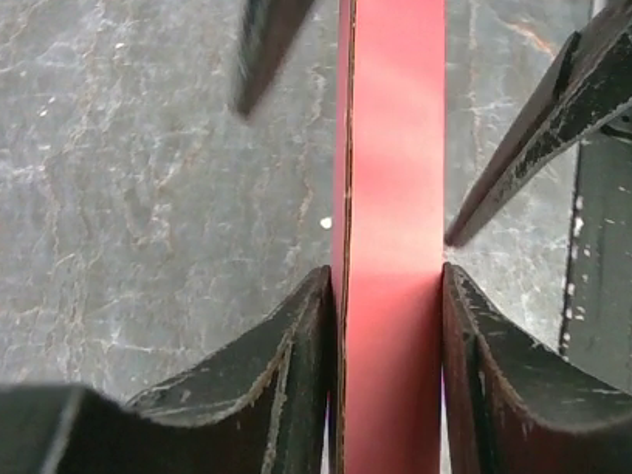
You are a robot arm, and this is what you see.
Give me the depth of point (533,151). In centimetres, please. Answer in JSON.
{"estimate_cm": 14.1}
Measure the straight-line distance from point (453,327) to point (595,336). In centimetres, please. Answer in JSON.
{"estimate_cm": 27.5}
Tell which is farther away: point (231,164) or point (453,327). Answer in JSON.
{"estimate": "point (231,164)"}
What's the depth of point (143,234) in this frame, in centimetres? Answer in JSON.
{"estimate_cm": 37.3}
